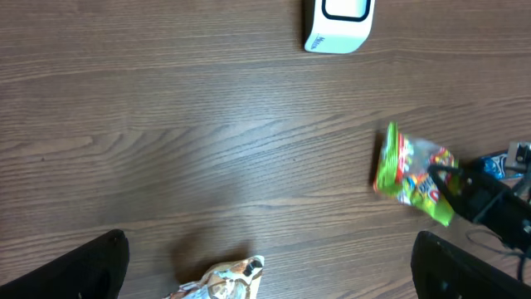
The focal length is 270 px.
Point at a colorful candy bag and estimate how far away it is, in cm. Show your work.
Pixel: (404, 182)
Edge pixels: (404, 203), (434, 143)
Size in pixels = √((434 - 404)² + (203 - 143)²) = 67 px
Real size ≈ 11.7 cm
Depth = focal length × real size / size in pixels = 270 × 11.7 / 67 = 47.1 cm
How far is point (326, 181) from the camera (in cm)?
43.3
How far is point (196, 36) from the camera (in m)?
0.40
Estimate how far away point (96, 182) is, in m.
0.37
